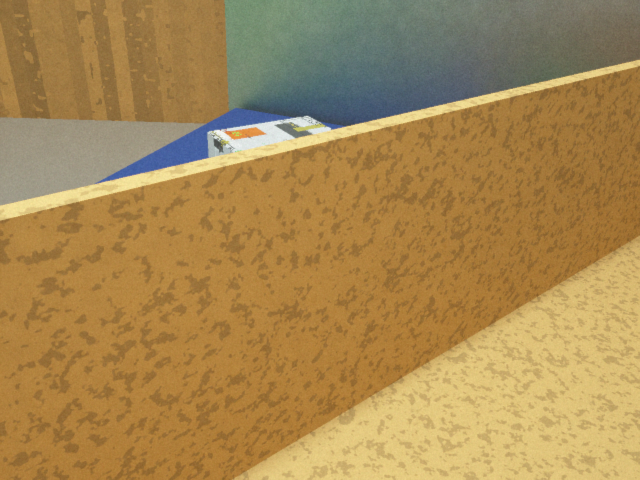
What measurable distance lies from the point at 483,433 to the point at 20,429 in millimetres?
163

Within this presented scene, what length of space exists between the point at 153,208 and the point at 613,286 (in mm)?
274

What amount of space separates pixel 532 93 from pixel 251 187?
0.417 ft

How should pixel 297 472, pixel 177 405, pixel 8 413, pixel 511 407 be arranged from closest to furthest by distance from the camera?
pixel 8 413 → pixel 177 405 → pixel 297 472 → pixel 511 407

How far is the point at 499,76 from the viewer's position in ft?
1.570

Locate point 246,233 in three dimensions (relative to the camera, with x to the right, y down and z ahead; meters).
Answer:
(-0.020, -0.002, 0.156)

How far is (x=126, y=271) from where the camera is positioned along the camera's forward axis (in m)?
0.137

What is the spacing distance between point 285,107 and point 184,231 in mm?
442

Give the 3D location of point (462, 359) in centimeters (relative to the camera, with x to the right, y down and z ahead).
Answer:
(6.5, 5.4, 25.8)

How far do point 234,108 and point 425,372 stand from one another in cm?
41.2

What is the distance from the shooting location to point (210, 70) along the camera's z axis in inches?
122.65

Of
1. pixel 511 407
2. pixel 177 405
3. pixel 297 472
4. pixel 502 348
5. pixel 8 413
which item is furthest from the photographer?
pixel 502 348

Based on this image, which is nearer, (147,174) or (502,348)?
(147,174)

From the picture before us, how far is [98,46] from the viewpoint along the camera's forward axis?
9.954 feet

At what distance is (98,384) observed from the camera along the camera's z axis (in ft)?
0.477

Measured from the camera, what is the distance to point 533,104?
0.725 ft

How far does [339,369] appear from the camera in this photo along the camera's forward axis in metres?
0.212

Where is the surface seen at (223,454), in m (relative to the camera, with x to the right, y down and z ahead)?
(-0.032, 0.072, 0.190)

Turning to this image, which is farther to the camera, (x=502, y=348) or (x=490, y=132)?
(x=502, y=348)

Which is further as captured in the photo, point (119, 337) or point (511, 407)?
point (511, 407)

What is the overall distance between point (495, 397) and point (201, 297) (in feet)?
0.472

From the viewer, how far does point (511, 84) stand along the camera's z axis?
1.568 feet

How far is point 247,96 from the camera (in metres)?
0.575
